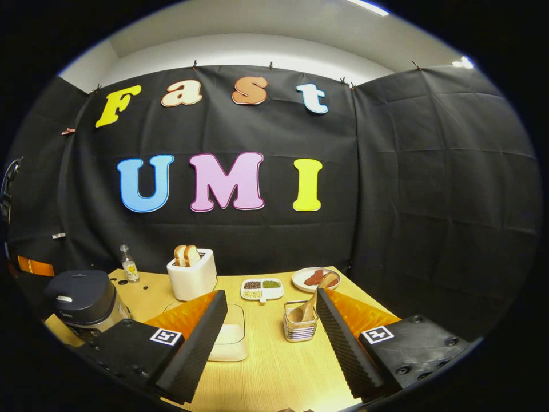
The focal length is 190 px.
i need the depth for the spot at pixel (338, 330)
7.7cm
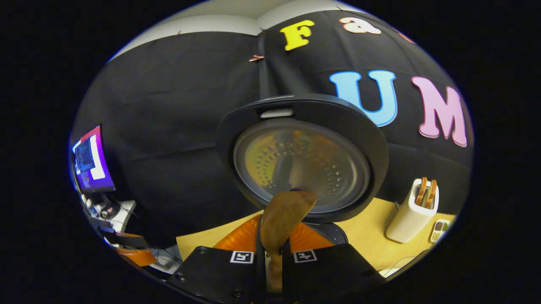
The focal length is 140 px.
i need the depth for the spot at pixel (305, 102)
10.2cm
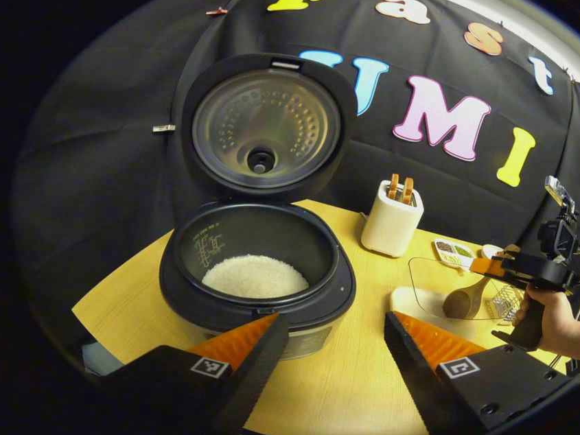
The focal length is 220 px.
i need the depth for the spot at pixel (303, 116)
27.0cm
